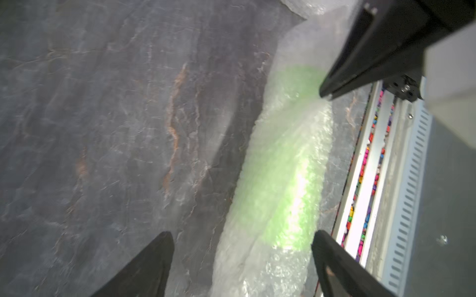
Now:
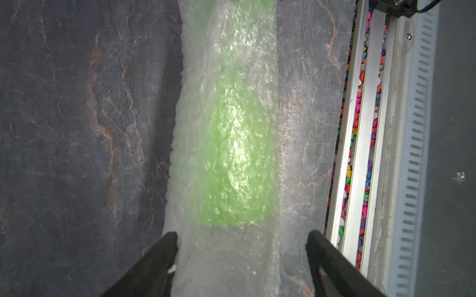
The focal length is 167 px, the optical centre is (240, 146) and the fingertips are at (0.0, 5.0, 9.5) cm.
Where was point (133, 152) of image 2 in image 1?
[190, 153]
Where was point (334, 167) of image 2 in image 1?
[340, 205]
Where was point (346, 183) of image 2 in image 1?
[348, 220]
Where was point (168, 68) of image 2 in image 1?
[229, 97]
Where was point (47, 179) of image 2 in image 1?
[123, 158]
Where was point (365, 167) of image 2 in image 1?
[365, 211]
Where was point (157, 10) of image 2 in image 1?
[229, 56]
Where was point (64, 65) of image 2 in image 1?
[157, 79]
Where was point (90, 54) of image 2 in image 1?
[177, 75]
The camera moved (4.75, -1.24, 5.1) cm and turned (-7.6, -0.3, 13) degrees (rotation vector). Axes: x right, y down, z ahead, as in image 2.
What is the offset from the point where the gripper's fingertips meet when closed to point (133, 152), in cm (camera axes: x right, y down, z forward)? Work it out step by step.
In image 1: (190, 153)
Lens distortion: small
With the camera's turn undone = (190, 153) rotated by (7.6, 0.3, -13) degrees = (191, 142)
Shift in x = 191 - 133 = 58 px
Pixels from centre = 191 - 240 = -49 px
Depth = (focal length * move right - pixels from centre * move ahead) / shift = (167 * 4.75 - (-49) * 5.1) / 58 = (793.25 - (-249.9)) / 58 = 1043.15 / 58 = 18.0 cm
Right of the camera = (x - centre x) * depth / focal length = (133 - 240) * 18.0 / 167 = -11.5 cm
Down from the camera = (y - centre y) * depth / focal length = (152 - 146) * 18.0 / 167 = 0.6 cm
Offset = (right, down, depth) - fingertips = (-11.5, 0.6, 18.0) - (0.0, 5.0, 9.5) = (-11.5, -4.4, 8.5) cm
If I closed now, would that point be between the fingertips? no
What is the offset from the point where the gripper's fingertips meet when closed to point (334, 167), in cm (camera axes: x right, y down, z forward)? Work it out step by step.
In image 1: (340, 205)
Lens distortion: small
With the camera's turn undone = (340, 205) rotated by (7.6, 0.3, -13) degrees = (346, 158)
Shift in x = 346 - 334 = 12 px
Pixels from centre = 346 - 240 = 106 px
Depth = (focal length * move right - pixels from centre * move ahead) / shift = (167 * 4.75 - 106 * 5.1) / 12 = (793.25 - 540.6) / 12 = 252.65 / 12 = 21.1 cm
Right of the camera = (x - centre x) * depth / focal length = (334 - 240) * 21.1 / 167 = 11.9 cm
Down from the camera = (y - centre y) * depth / focal length = (167 - 146) * 21.1 / 167 = 2.7 cm
Offset = (right, down, depth) - fingertips = (11.9, 2.7, 21.1) - (0.0, 5.0, 9.5) = (11.9, -2.3, 11.6) cm
If I closed now, would that point be between the fingertips? no
